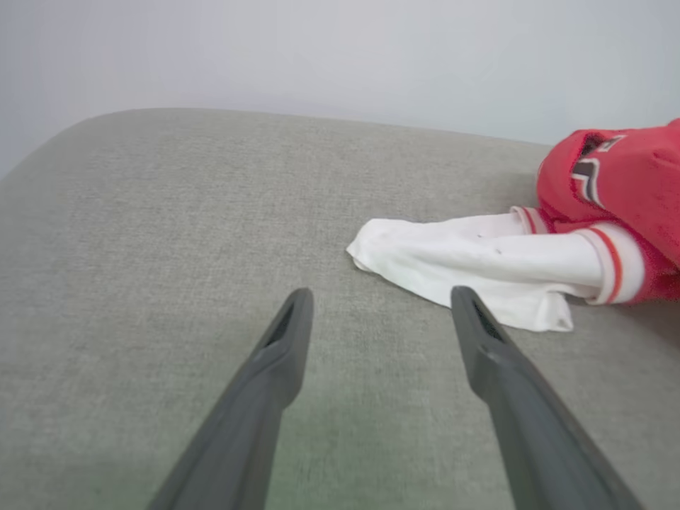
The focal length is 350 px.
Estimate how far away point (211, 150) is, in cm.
27.2
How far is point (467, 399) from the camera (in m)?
0.156
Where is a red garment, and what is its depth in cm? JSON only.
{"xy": [663, 192], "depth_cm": 15.4}
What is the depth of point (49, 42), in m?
0.373
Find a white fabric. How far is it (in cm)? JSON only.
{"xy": [480, 252], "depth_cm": 17.6}
